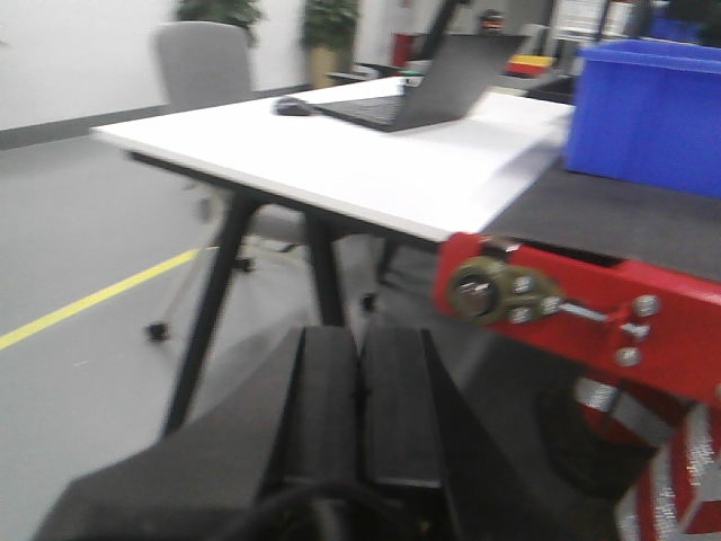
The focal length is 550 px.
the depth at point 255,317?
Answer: 184.9 cm
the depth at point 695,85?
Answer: 71.5 cm
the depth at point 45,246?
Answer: 218.3 cm
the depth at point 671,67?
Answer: 70.7 cm
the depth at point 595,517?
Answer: 124.4 cm
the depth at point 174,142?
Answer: 93.8 cm
